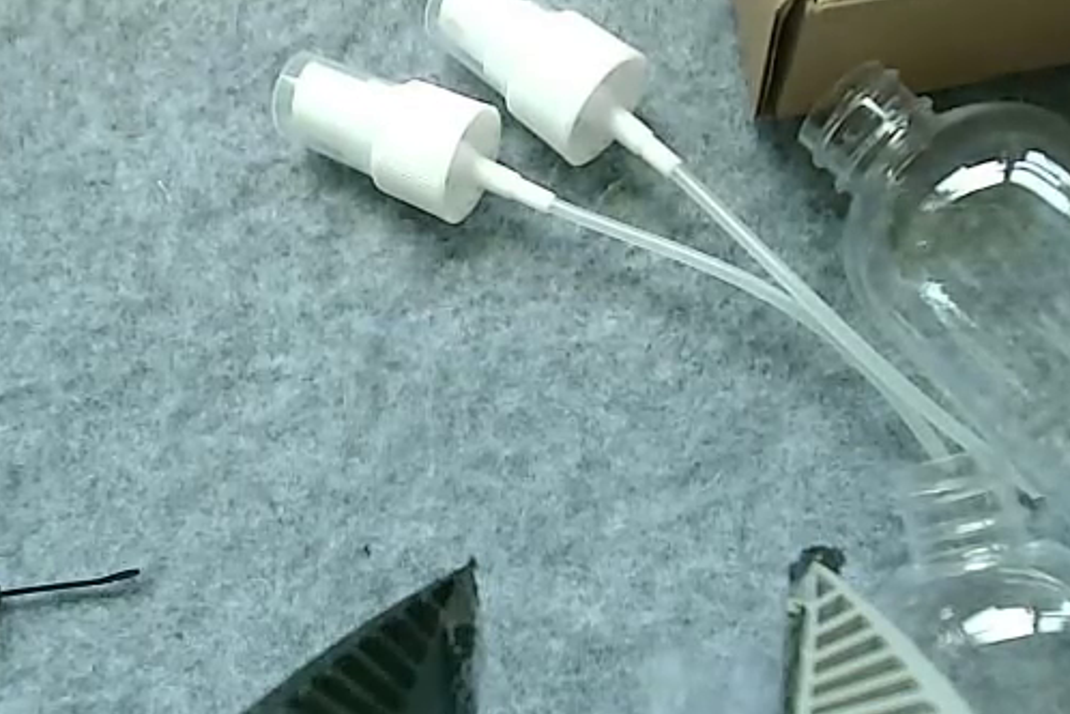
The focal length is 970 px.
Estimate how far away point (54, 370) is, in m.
0.21
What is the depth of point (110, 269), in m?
0.21
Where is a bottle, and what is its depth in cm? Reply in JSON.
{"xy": [1008, 261], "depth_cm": 17.4}
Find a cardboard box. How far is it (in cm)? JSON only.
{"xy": [942, 9], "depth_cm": 15.1}
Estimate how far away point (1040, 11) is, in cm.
15.5
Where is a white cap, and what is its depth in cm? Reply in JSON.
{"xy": [570, 78], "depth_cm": 17.5}
